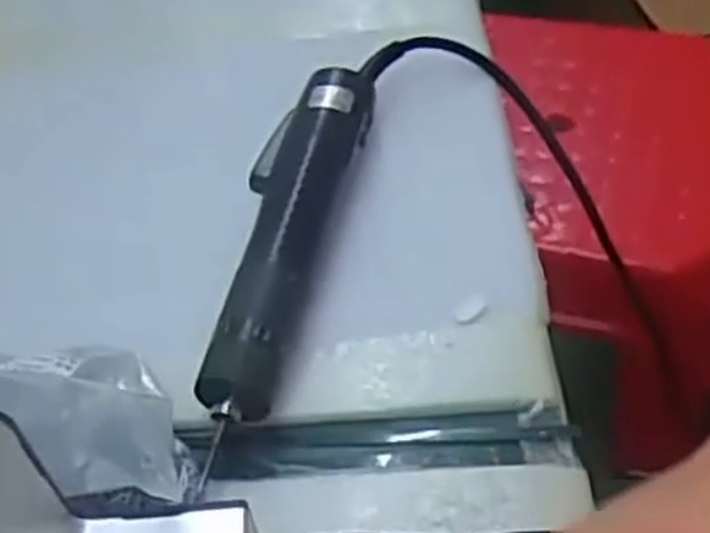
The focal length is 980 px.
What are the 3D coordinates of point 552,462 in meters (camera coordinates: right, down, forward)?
(0.080, 0.079, 0.399)

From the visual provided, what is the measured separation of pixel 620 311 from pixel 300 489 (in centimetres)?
43.3

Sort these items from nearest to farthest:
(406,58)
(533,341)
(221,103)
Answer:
1. (533,341)
2. (406,58)
3. (221,103)

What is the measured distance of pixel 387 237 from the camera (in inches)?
18.84

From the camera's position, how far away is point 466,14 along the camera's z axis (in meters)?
0.59

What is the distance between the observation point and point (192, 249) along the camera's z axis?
623mm

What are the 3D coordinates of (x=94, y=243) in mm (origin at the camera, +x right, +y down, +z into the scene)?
(-167, -15, 625)

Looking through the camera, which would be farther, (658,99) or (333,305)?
(658,99)

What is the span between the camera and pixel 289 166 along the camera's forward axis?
18.66 inches

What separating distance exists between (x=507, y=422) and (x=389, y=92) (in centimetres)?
20.6

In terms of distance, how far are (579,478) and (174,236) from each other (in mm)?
324

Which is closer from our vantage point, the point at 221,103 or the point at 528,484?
the point at 528,484

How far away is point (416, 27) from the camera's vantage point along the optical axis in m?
0.59

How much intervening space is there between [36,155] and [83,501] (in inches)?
14.25

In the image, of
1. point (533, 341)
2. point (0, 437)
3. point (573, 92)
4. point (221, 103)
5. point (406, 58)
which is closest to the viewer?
point (0, 437)

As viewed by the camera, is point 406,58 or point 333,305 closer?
point 333,305

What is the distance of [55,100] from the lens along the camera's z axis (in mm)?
624

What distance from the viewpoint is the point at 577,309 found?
2.497 feet

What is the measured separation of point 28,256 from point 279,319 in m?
0.26

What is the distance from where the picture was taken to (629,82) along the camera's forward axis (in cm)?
92.3

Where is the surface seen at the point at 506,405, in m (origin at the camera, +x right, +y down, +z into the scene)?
(0.064, 0.059, 0.418)

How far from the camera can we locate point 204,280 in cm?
62.7

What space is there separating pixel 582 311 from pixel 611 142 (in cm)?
19.9
